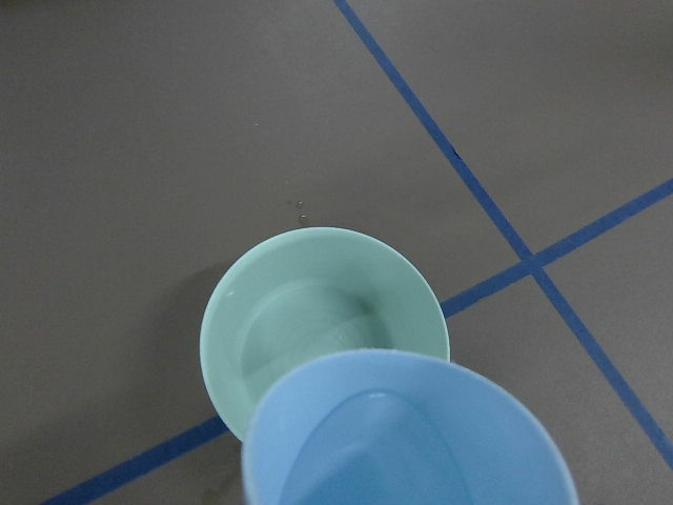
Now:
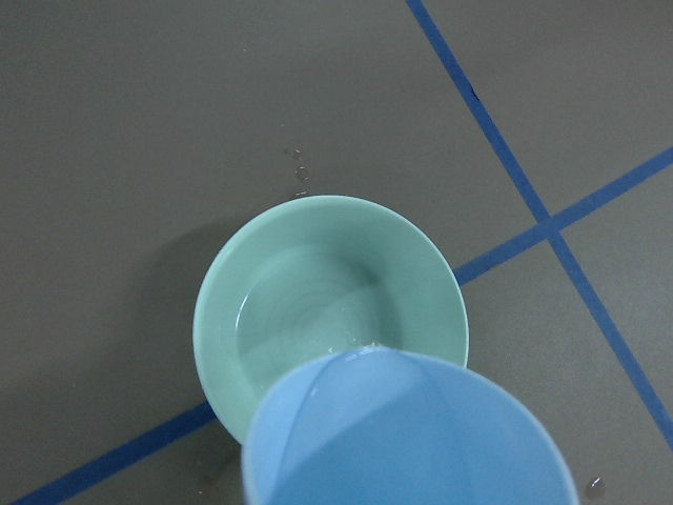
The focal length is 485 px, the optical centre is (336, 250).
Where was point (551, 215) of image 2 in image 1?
[534, 253]
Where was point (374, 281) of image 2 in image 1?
[369, 310]
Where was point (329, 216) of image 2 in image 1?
[323, 247]
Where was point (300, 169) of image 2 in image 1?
[302, 217]
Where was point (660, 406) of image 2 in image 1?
[660, 434]
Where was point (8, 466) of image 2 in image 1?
[32, 474]
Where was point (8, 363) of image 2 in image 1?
[42, 381]
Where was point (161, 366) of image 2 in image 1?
[174, 386]
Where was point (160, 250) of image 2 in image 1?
[178, 285]
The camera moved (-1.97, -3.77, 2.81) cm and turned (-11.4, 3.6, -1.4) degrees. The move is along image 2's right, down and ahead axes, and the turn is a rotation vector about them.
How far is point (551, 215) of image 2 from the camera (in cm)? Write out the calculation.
In image 1: (534, 253)
Lens distortion: small
Without the rotation = (534, 253) rotated by (11.4, -3.6, 1.4) degrees = (503, 161)
Parallax in y = 161 − 215 = -54 px
Pixels from centre = 161 − 250 = -89 px
Depth = (focal length × move down − pixels from centre × move ahead) ÷ parallax = (485 × (-3.77) − (-89) × 2.81) ÷ (-54) = (-1828.45 − (-250.09)) ÷ (-54) = -1578.36 ÷ (-54) = 29.2 cm
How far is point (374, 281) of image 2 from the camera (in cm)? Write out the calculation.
In image 1: (369, 310)
Lens distortion: small
Without the rotation = (369, 310) rotated by (11.4, -3.6, 1.4) degrees = (338, 213)
Parallax in y = 213 − 281 = -68 px
Pixels from centre = 213 − 250 = -37 px
Depth = (focal length × move down − pixels from centre × move ahead) ÷ parallax = (485 × (-3.77) − (-37) × 2.81) ÷ (-68) = (-1828.45 − (-103.97)) ÷ (-68) = -1724.48 ÷ (-68) = 25.4 cm
